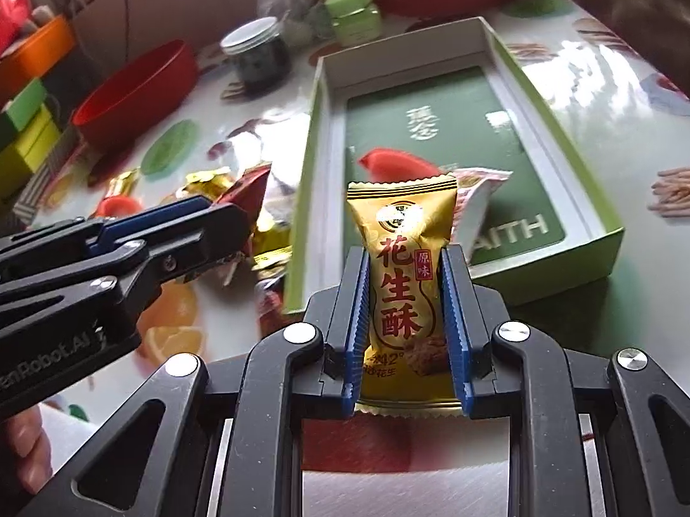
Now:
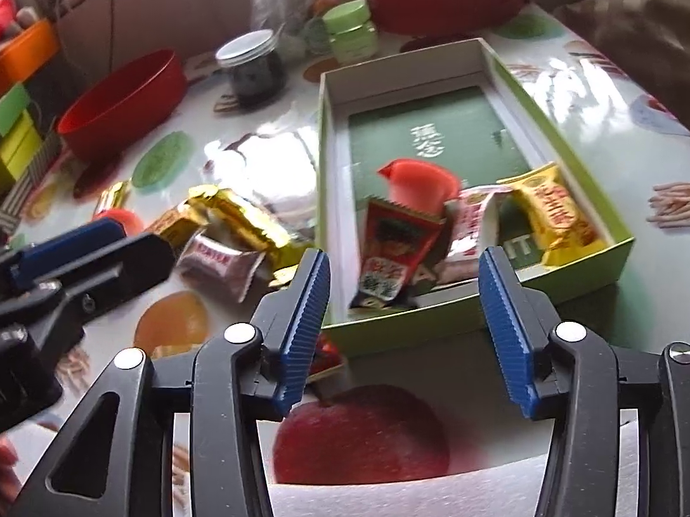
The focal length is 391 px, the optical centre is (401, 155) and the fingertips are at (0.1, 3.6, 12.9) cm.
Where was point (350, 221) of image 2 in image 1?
[337, 205]
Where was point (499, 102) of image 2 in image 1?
[499, 83]
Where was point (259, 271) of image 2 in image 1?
[245, 256]
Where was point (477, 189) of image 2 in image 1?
[471, 171]
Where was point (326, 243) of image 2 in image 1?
[306, 227]
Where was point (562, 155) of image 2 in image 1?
[557, 139]
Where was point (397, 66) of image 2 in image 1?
[394, 48]
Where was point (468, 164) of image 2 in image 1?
[463, 146]
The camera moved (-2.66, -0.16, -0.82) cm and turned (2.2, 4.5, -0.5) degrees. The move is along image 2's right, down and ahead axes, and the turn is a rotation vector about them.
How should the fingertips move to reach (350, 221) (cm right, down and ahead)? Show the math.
Same point in image 1: (337, 205)
Lens distortion: small
Without the rotation = (337, 205) rotated by (-2.2, -4.5, 0.5) degrees = (304, 221)
Shift in x = 304 - 350 = -46 px
Pixels from centre = 304 - 401 = -97 px
Depth = (focal length * move right - pixels from centre * move ahead) / shift = (391 * (-2.66) - (-97) * (-0.82)) / (-46) = (-1040.06 - 79.54) / (-46) = -1119.6 / (-46) = 24.3 cm
Right of the camera = (x - centre x) * depth / focal length = (350 - 401) * 24.3 / 391 = -3.2 cm
Down from the camera = (y - centre y) * depth / focal length = (221 - 155) * 24.3 / 391 = 4.1 cm
Offset = (right, down, depth) - fingertips = (-3.2, 4.1, 24.3) - (0.1, 3.6, 12.9) = (-3.3, 0.5, 11.4) cm
Between the fingers? no
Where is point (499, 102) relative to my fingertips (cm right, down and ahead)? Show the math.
Same point in image 1: (499, 83)
Lens distortion: small
Without the rotation = (499, 83) rotated by (-2.2, -4.5, 0.5) degrees = (467, 100)
Shift in x = 467 - 499 = -32 px
Pixels from centre = 467 - 401 = 66 px
Depth = (focal length * move right - pixels from centre * move ahead) / shift = (391 * (-2.66) - 66 * (-0.82)) / (-32) = (-1040.06 - (-54.12)) / (-32) = -985.94 / (-32) = 30.8 cm
Right of the camera: about 8.0 cm
Down from the camera: about -4.3 cm
Offset = (right, down, depth) - fingertips = (8.0, -4.3, 30.8) - (0.1, 3.6, 12.9) = (7.9, -7.9, 17.9) cm
Between the fingers? no
